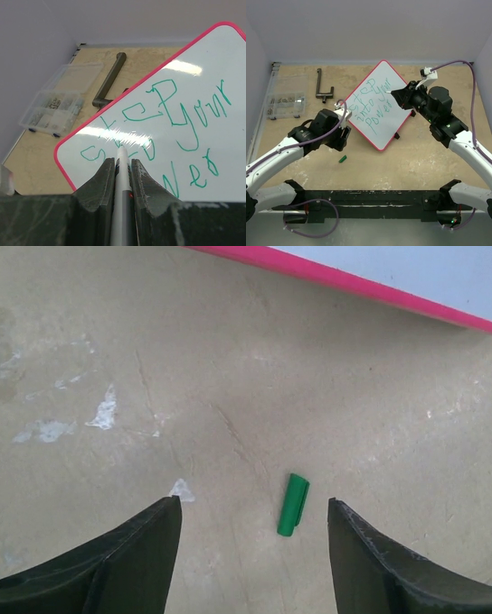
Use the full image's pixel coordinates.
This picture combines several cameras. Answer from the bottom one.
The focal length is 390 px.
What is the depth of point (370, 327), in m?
0.25
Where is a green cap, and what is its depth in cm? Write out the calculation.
Location: (292, 506)
Edges: (285, 536), (300, 476)
Span in pixels = sqrt((300 - 285)**2 + (536 - 476)**2) = 62 px
Real span ~ 4.2 cm
Depth = focal length * real span / span in pixels = 390 * 4.2 / 62 = 26.4 cm
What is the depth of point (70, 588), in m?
0.07
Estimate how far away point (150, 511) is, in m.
0.12
